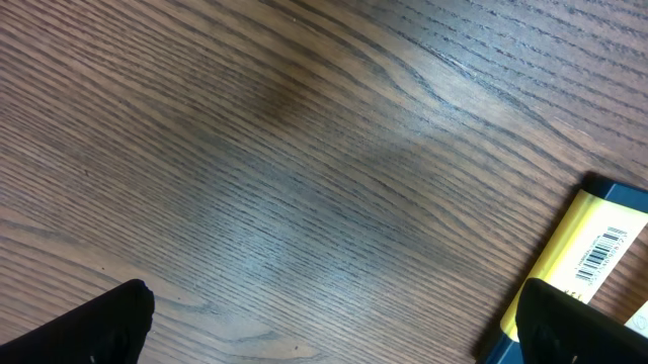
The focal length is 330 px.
Input: Is the spot at pixel [163, 60] more in the foreground than the spot at pixel [97, 174]? Reply YES or NO.
Output: YES
Input: dist the spot at pixel [23, 162] to the spot at pixel [97, 174]?
Output: 0.039 m
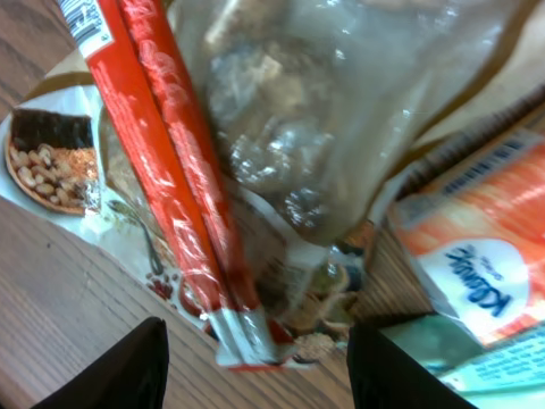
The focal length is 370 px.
Input: Is the spot at pixel [407, 85] more in the foreground than the spot at pixel [453, 343]? Reply YES or NO.
Output: YES
Input: dist the spot at pixel [43, 134] to the spot at pixel [395, 159]?
Output: 0.120 m
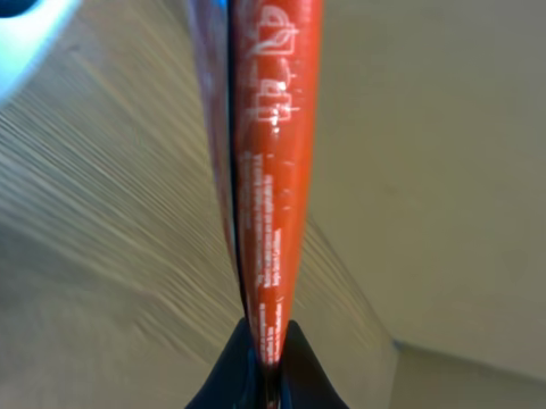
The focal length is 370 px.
Input: Is the spot at pixel [424, 66] more in the foreground than the spot at pixel [35, 244]? Reply YES or NO.
Output: NO
Input: dist the spot at pixel [35, 244] to the spot at pixel [225, 370]?
Output: 0.145 m
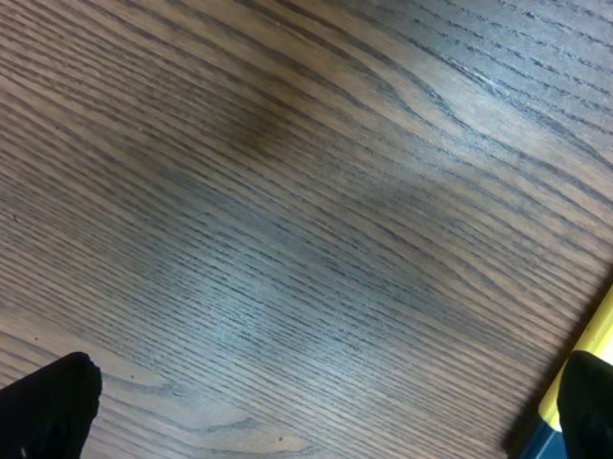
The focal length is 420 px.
Input: Is the spot at pixel [24, 297] more in the foreground than the spot at pixel [442, 282]? Reply YES or NO.
Output: NO
Input: dist the spot at pixel [219, 281] to the spot at pixel [24, 297]?
Output: 0.087 m
